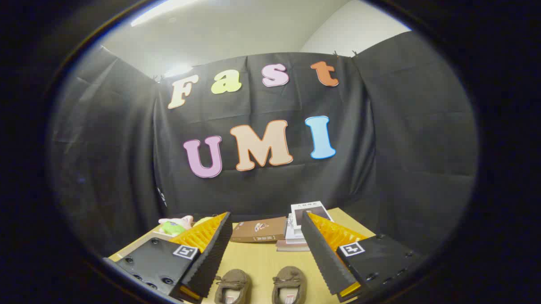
The distance from the camera to point (298,238) is 18 inches.
Along the camera's viewing axis, point (371,98) is 36 inches out.
For point (298,213) versus point (201,79), closer to the camera is point (298,213).
The camera is separated from point (335,166) by 37 inches.
